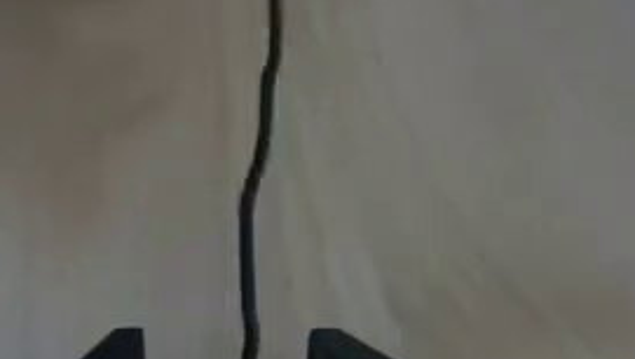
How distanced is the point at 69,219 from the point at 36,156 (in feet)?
0.050

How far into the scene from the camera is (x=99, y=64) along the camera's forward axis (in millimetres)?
153

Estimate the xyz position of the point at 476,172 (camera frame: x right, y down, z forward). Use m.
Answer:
(0.029, -0.001, 0.153)

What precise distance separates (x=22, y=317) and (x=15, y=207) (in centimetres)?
2.2

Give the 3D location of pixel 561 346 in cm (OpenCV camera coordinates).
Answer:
(4.1, 2.9, 14.2)

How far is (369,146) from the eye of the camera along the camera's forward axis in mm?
153

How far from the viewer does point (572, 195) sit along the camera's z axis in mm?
154

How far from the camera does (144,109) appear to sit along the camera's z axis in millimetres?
150

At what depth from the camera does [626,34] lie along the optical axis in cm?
16.9

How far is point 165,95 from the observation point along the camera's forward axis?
0.152m

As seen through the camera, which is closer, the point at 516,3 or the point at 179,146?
the point at 179,146

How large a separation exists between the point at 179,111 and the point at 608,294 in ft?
0.279

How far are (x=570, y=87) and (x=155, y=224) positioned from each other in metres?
0.085

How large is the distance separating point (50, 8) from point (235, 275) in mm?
70

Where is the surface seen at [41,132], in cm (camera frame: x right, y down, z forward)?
(-5.5, -1.0, 14.5)

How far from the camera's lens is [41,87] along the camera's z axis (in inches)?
5.86

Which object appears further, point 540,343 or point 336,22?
point 336,22

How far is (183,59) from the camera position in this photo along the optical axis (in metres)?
0.155

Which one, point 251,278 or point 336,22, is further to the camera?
point 336,22

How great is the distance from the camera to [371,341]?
13.8 cm

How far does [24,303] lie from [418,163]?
7.9cm
